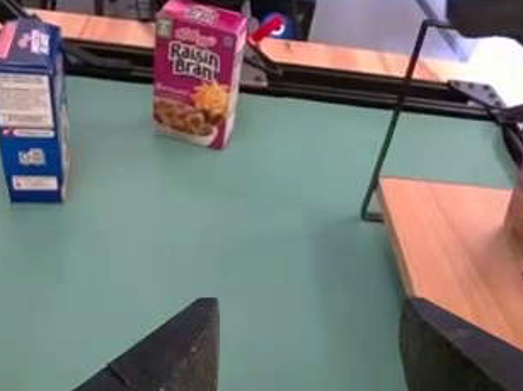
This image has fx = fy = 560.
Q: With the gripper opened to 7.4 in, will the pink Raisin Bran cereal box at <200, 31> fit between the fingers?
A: Yes
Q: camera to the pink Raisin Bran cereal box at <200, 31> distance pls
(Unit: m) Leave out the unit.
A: 0.476
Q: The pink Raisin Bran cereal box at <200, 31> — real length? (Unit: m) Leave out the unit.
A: 0.125
